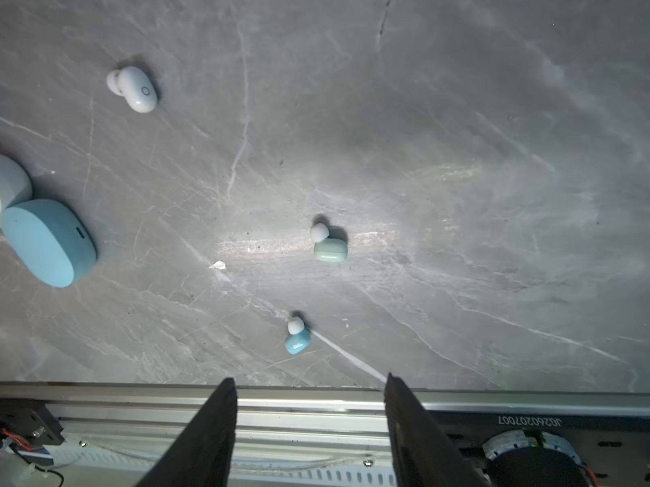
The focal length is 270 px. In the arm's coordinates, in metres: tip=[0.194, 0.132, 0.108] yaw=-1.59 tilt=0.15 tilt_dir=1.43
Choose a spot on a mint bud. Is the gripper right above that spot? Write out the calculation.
Mint bud: at (329, 246)
Where the gripper would land: (335, 262)
Error right in the picture ≈ -0.004 m
Error up in the picture ≈ 0.009 m
Picture right, in the arm's axes = (cos(yaw), sin(yaw)) = (cos(-1.59), sin(-1.59)) = (-0.019, -1.000)
Picture up, in the arm's axes = (-sin(yaw), cos(yaw)) = (1.000, -0.019)
Move = error right · picture right + error up · picture up = -0.004 · (-0.019, -1.000) + 0.009 · (1.000, -0.019) = (0.009, 0.004) m
Target = tip + move = (0.194, 0.132) + (0.009, 0.004) = (0.203, 0.136) m
Distance to move = √(0.009² + 0.004²) = 0.010 m
Lined up (within 0.02 m)? 0.010 < 0.02, so yes
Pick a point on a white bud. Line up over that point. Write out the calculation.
White bud: at (135, 90)
Where the gripper would land: (335, 262)
Error right in the picture ≈ -0.111 m
Error up in the picture ≈ 0.090 m
Picture right, in the arm's axes = (cos(yaw), sin(yaw)) = (cos(-1.59), sin(-1.59)) = (-0.019, -1.000)
Picture up, in the arm's axes = (-sin(yaw), cos(yaw)) = (1.000, -0.019)
Move = error right · picture right + error up · picture up = -0.111 · (-0.019, -1.000) + 0.090 · (1.000, -0.019) = (0.092, 0.109) m
Target = tip + move = (0.194, 0.132) + (0.092, 0.109) = (0.286, 0.241) m
Distance to move = √(0.092² + 0.109²) = 0.143 m
Already lined up (within 0.02 m)? 0.143 ≥ 0.02, so no
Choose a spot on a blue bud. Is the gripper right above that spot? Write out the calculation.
Blue bud: at (297, 339)
Where the gripper would land: (335, 262)
Error right in the picture ≈ -0.027 m
Error up in the picture ≈ -0.068 m
Picture right, in the arm's axes = (cos(yaw), sin(yaw)) = (cos(-1.59), sin(-1.59)) = (-0.019, -1.000)
Picture up, in the arm's axes = (-sin(yaw), cos(yaw)) = (1.000, -0.019)
Move = error right · picture right + error up · picture up = -0.027 · (-0.019, -1.000) + (-0.068) · (1.000, -0.019) = (-0.067, 0.028) m
Target = tip + move = (0.194, 0.132) + (-0.067, 0.028) = (0.127, 0.160) m
Distance to move = √((-0.067)² + 0.028²) = 0.073 m
Lined up (within 0.02 m)? 0.073 ≥ 0.02, so no
